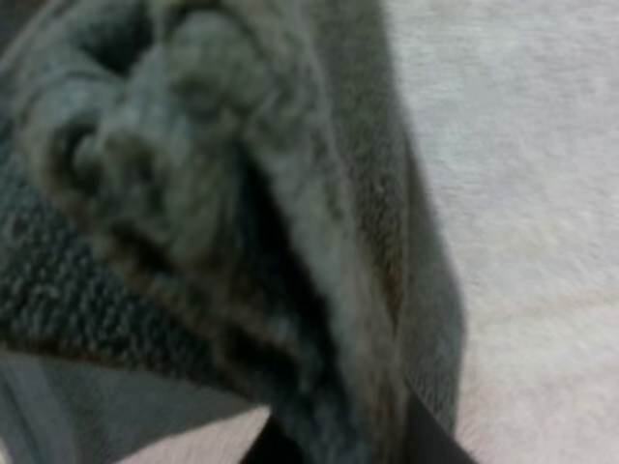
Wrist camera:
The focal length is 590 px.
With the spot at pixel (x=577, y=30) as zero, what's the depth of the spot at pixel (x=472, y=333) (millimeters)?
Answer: 47mm
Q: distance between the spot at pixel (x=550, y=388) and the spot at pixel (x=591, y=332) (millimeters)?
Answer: 34mm
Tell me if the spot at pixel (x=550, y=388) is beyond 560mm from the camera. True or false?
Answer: false
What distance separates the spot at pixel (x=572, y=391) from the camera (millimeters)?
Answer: 287mm
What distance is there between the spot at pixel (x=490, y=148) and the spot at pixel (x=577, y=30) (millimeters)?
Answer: 52mm
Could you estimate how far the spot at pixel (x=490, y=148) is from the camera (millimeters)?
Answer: 235mm
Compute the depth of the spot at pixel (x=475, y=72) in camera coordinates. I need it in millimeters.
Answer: 223mm
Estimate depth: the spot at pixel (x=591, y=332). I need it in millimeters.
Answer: 274mm
